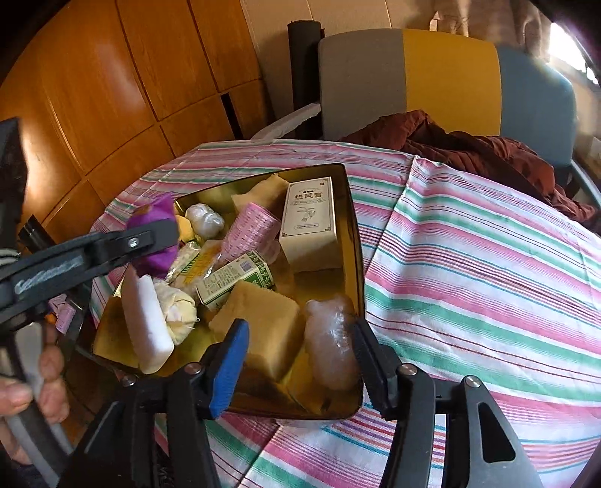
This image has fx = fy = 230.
From the viewpoint of this photo, the pink roll at column 251, row 229 is 23.2 cm away.
Of the maroon cloth at column 470, row 149 and the yellow block at column 263, row 329, the one in front from the camera's view is the yellow block.
When the white bar at column 145, row 322 and the white printed box at column 309, row 221 are compared by camera distance, the farther is the white printed box.
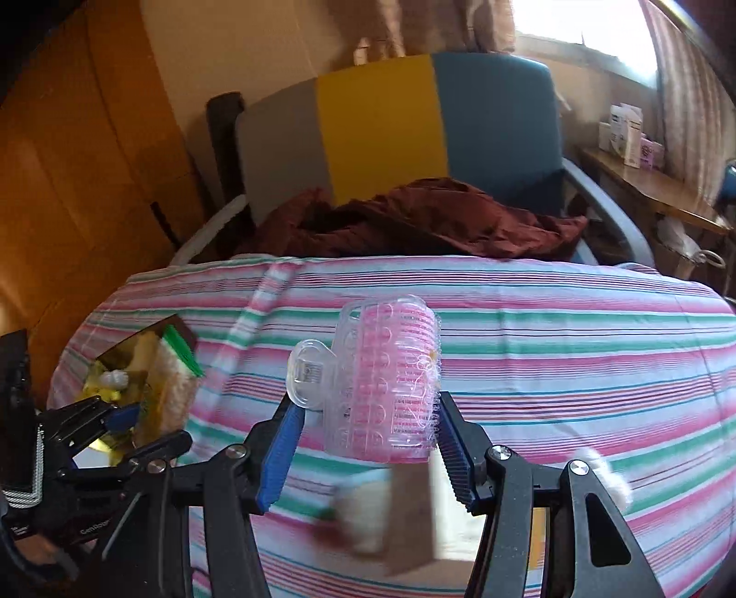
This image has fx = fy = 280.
From the viewpoint of this photo, the spot at column 377, row 98 is 65.1 cm away.
Of the armchair at column 414, row 123 and the spot at column 298, row 474, the one in front from the camera's view is the spot at column 298, row 474.
When the spot at column 252, row 209 and the dark red garment at column 414, row 221 are compared by camera distance, the farther is the spot at column 252, row 209.
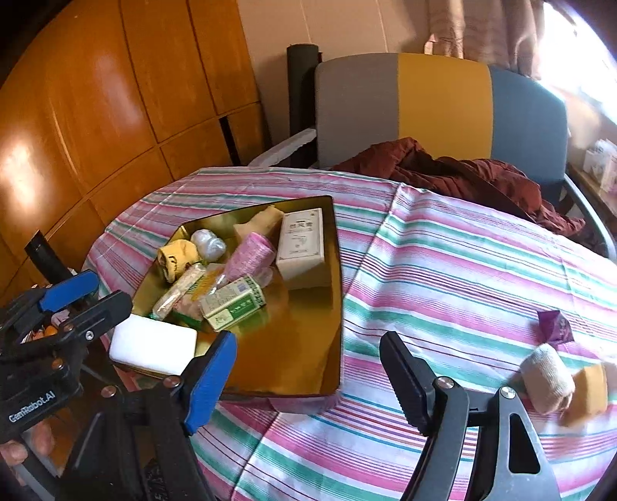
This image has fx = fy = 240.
From the viewpoint of this photo, the gold metal tray at column 308, row 347 is 23.8 cm away.
Of the spot at column 363, row 470 and the spot at column 264, row 97, the one in front from the camera's view is the spot at column 363, row 470.
When the spot at column 412, row 291 and the spot at column 479, row 169 are compared by camera distance, the farther is the spot at column 479, row 169.
